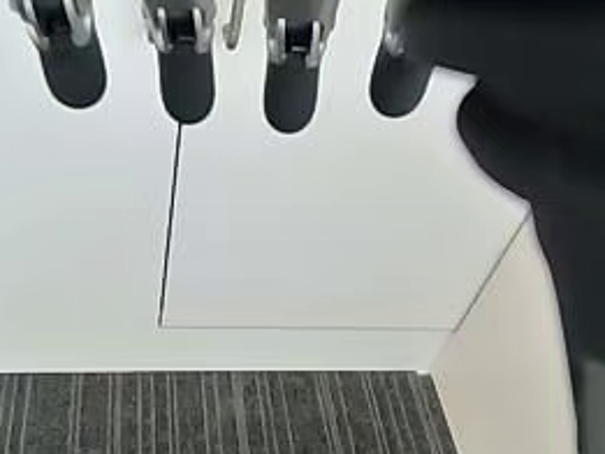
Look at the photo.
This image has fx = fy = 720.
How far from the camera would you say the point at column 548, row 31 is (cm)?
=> Close to 4.7 centimeters.
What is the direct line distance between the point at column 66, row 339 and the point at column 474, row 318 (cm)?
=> About 49.1 centimeters, straight-line.
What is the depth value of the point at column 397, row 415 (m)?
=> Roughly 0.895 meters.
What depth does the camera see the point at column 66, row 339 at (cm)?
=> 84.5 centimeters from the camera.
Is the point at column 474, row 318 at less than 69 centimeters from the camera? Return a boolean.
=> False
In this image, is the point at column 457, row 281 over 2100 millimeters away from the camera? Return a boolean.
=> False
